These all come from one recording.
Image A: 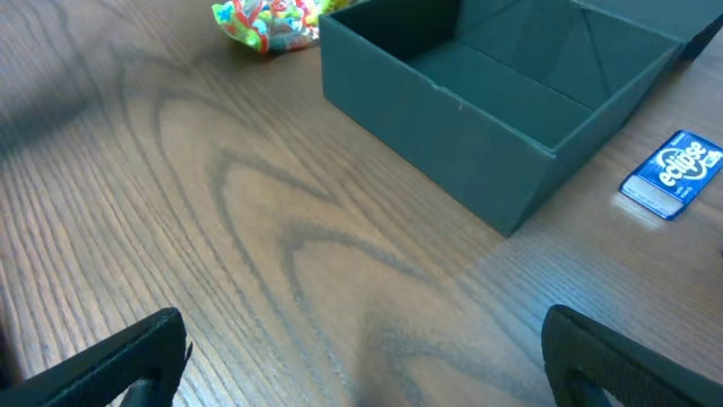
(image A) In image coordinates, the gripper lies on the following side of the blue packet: left.
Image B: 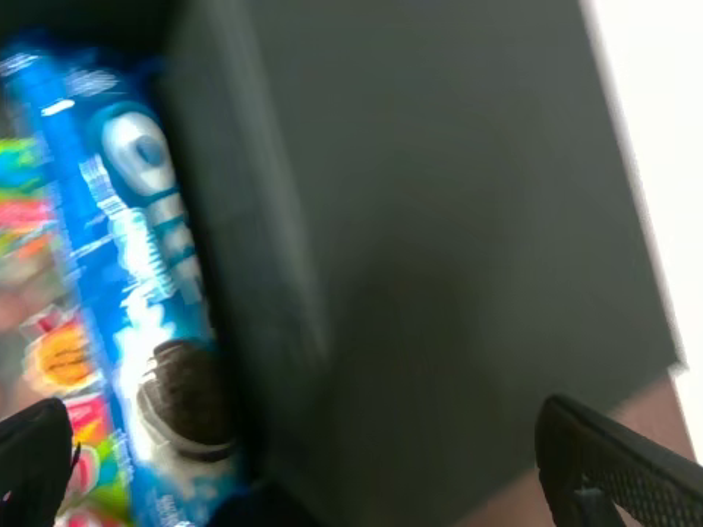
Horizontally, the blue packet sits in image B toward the left.
